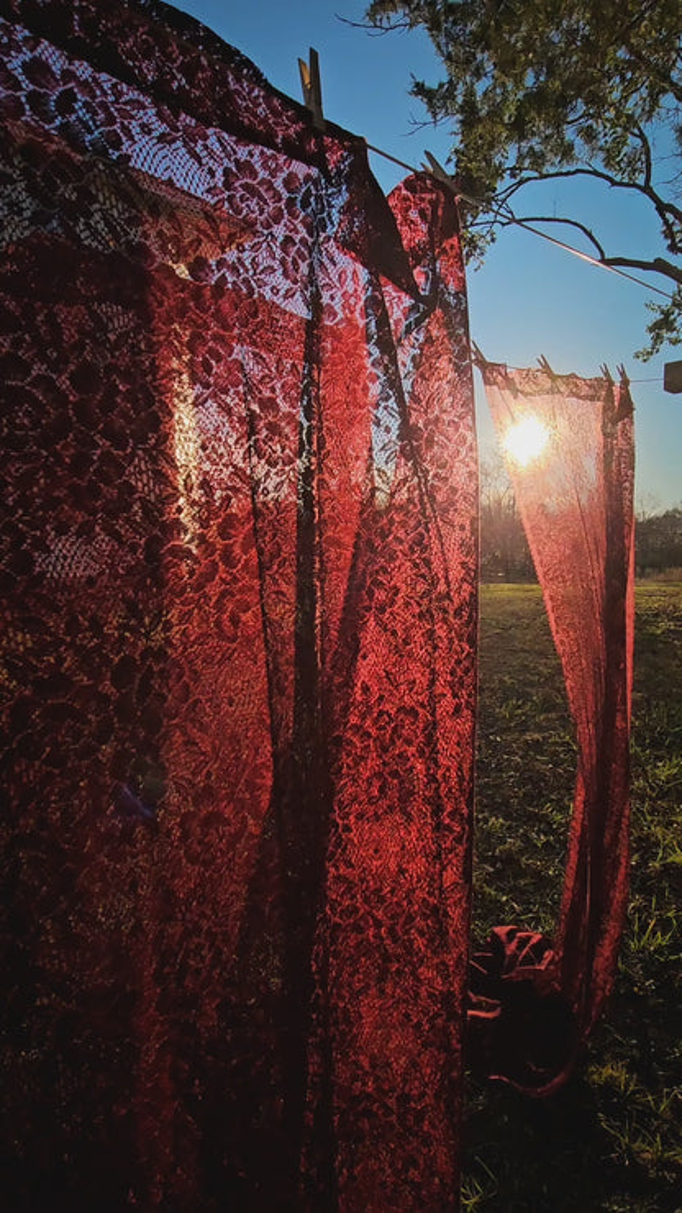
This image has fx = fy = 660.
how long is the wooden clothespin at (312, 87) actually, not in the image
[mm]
80 mm
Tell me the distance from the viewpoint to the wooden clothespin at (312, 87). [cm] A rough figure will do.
64 cm
